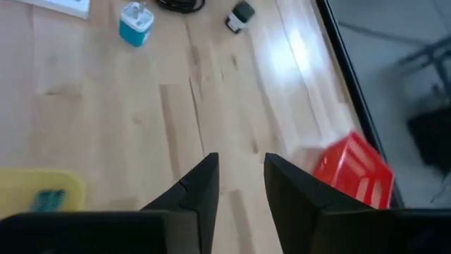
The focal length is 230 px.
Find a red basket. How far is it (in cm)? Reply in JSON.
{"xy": [351, 168], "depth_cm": 42.1}
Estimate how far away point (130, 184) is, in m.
0.255
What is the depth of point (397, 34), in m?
2.714
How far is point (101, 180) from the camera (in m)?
0.244
